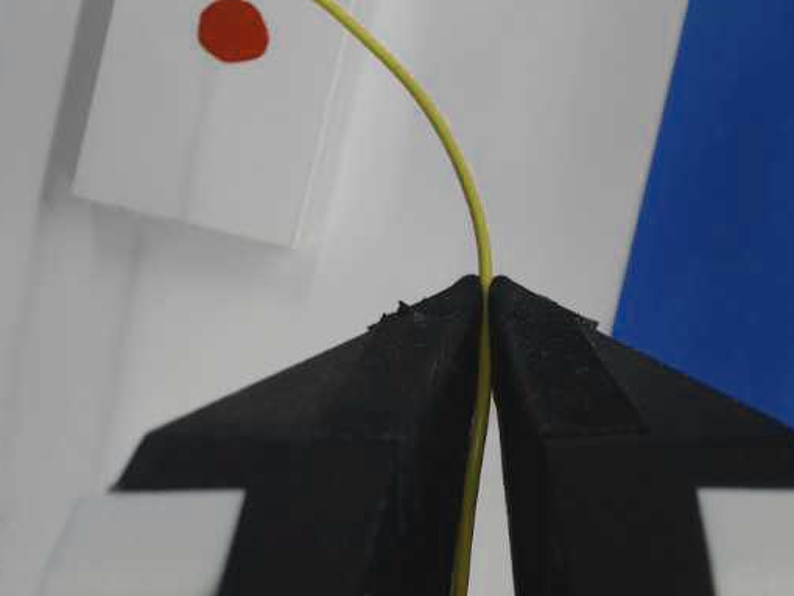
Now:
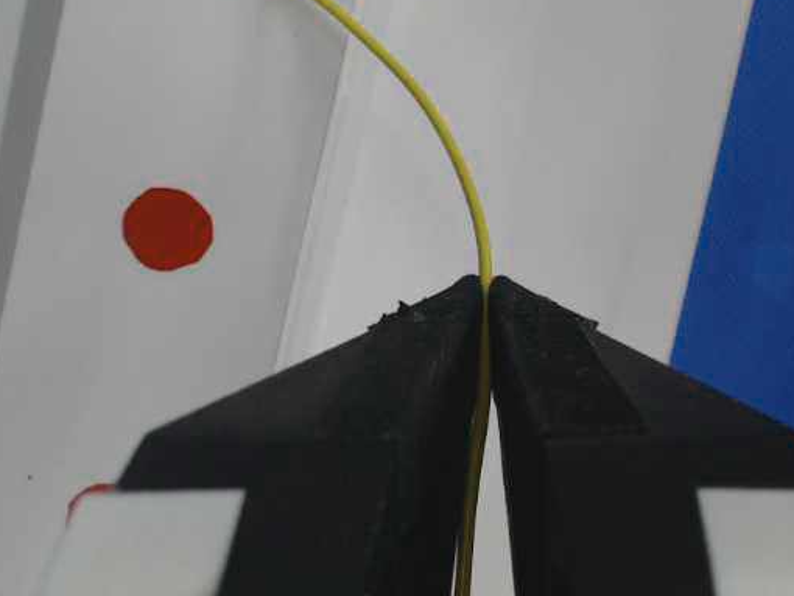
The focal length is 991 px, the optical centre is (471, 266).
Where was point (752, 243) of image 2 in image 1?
out of view
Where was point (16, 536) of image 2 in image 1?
[155, 42]
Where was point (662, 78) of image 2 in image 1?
out of view
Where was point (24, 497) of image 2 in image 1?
[163, 7]
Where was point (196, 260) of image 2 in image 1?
out of view
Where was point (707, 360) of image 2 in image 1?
out of view
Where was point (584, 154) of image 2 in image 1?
out of view
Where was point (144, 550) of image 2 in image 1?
on the gripper
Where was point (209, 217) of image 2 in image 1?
out of view
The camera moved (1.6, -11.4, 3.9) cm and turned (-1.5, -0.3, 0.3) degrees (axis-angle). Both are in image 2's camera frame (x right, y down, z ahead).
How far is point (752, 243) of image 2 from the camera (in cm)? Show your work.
Same point in image 1: out of view, so can't triangulate
Depth ≈ 23.4 cm
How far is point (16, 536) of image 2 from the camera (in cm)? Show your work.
Same point in image 1: (155, 42)
Lens distortion: small
Corrected for the turn = (155, 42) rotated by (1.5, 0.3, -0.3) degrees = (158, 17)
Parallax in y = 17 − 536 = -519 px
Pixels from centre = 17 − 266 = -249 px
Depth = (focal length × move down − pixels from centre × move ahead) ÷ parallax = (991 × (-11.4) − (-249) × 3.9) ÷ (-519) = (-11297.4 − (-971.1)) ÷ (-519) = -10326.3 ÷ (-519) = 19.9 cm
